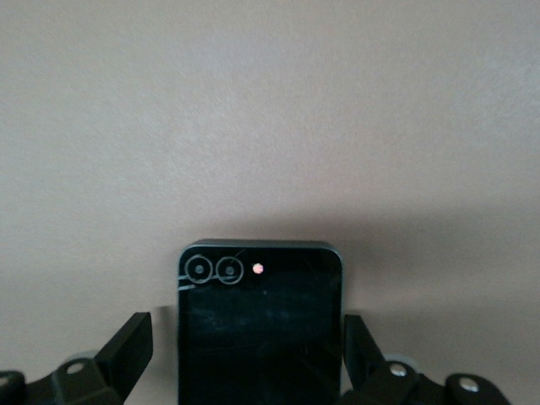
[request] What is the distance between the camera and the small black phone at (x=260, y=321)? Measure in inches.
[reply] 5.6 in.
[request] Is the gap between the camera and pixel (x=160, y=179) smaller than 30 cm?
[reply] Yes.
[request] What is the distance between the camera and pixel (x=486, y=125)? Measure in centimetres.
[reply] 14.5 cm.
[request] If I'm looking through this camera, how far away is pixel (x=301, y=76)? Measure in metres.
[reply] 0.148 m.
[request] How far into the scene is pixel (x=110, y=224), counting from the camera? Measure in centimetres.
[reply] 15.5 cm.
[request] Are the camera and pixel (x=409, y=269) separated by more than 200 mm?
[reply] No.
